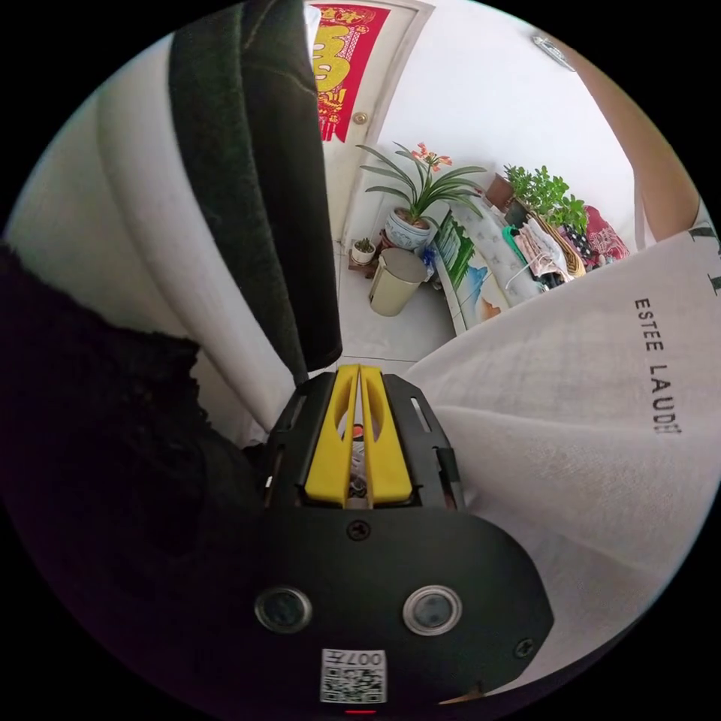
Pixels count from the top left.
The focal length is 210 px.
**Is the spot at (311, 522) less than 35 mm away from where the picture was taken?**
no

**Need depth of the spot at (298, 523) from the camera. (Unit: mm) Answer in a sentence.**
The range from the camera to the spot at (298, 523) is 46 mm.

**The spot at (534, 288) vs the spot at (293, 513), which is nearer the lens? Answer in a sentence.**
When the spot at (534, 288) and the spot at (293, 513) are compared by distance to the camera, the closer is the spot at (293, 513).

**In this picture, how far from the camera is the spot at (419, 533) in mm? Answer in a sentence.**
The camera sees the spot at (419, 533) at a depth of 44 mm.

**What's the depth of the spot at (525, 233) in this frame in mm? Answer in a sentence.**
The scene depth at the spot at (525, 233) is 682 mm.

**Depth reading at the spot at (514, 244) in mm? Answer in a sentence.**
The depth of the spot at (514, 244) is 722 mm.

